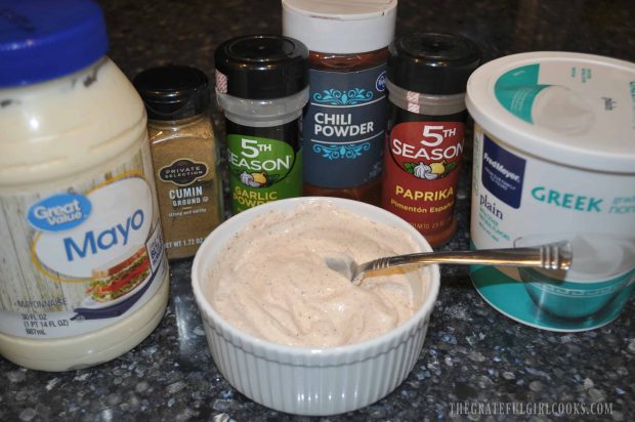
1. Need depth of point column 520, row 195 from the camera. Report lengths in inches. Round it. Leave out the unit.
23
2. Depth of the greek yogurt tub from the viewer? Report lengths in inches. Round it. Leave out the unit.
22
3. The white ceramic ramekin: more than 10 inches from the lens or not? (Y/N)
Y
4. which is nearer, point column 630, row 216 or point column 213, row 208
point column 630, row 216
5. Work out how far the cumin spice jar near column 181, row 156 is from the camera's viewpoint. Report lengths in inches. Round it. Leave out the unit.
25
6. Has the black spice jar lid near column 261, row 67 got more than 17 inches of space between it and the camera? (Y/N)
Y
